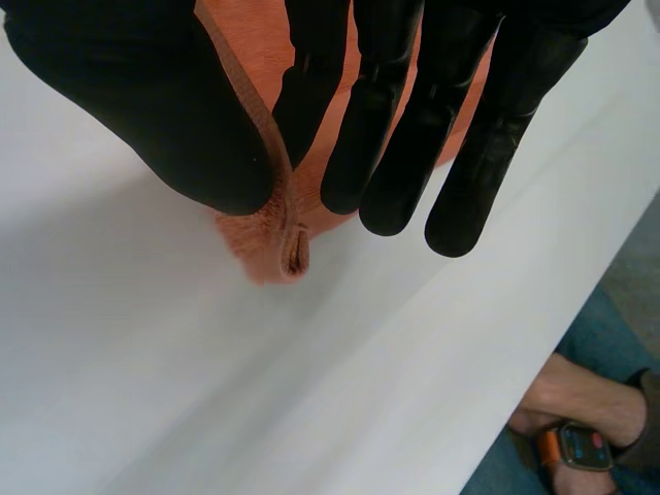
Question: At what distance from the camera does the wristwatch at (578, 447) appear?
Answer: 15.5 inches

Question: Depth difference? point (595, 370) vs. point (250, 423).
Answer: 8.1 inches

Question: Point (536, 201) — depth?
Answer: 14.0 inches

